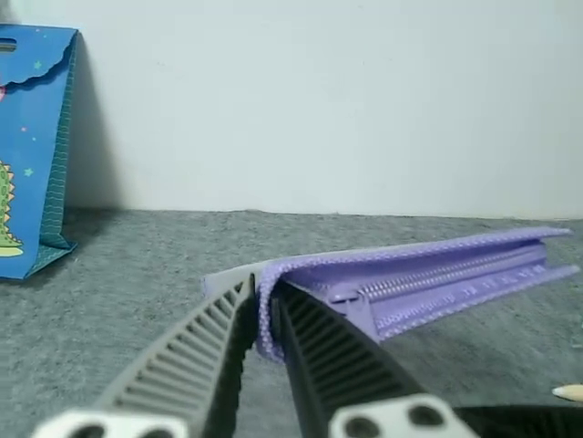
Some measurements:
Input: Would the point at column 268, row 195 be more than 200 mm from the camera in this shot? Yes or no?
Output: Yes.
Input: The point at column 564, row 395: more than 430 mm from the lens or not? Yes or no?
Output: No.
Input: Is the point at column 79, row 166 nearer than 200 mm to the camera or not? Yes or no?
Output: No.
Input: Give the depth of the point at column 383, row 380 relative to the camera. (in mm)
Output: 82 mm.
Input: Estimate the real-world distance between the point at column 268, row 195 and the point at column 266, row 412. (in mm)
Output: 272 mm.
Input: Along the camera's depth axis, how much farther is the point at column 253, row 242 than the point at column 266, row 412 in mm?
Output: 177 mm.
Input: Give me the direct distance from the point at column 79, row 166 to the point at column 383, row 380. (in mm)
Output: 501 mm.
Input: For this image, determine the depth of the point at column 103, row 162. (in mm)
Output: 490 mm.
